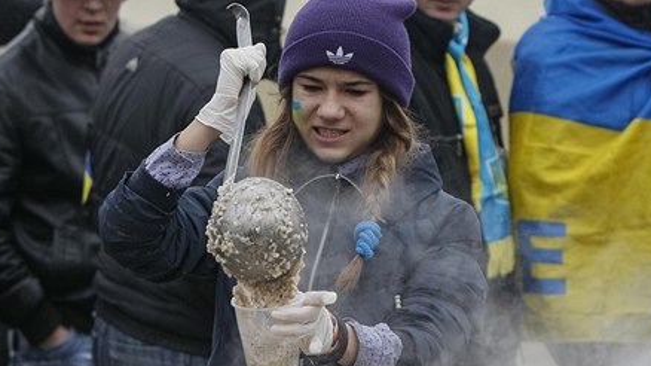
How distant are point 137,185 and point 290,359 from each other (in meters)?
0.62

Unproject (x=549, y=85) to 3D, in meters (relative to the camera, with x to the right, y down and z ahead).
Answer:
(0.64, -0.28, 7.80)

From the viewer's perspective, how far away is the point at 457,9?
739cm

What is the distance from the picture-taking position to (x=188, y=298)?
6446 mm

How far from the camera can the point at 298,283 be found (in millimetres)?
4747

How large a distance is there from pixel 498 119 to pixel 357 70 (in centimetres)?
272

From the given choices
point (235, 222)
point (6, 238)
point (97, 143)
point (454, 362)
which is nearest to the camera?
point (235, 222)

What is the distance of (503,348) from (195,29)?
47.1 inches

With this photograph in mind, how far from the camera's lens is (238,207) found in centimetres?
432

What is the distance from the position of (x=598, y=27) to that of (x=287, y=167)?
9.71ft

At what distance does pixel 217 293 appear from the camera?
17.5 ft

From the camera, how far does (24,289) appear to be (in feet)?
28.2

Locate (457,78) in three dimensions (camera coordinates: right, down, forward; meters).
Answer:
(0.36, -0.28, 7.35)

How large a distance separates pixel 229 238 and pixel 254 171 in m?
0.91

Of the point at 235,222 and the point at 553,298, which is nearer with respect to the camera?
the point at 235,222

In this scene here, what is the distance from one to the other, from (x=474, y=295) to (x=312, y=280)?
31 cm

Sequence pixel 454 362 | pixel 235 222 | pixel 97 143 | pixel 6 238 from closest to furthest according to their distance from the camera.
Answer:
pixel 235 222 < pixel 454 362 < pixel 97 143 < pixel 6 238

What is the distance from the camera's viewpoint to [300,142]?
522cm

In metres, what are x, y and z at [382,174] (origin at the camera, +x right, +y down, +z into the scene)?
(0.11, -0.02, 5.05)

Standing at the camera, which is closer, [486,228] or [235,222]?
[235,222]

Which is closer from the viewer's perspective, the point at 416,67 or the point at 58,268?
the point at 416,67

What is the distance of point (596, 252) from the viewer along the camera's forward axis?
7.73 meters

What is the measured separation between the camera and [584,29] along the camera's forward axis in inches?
315
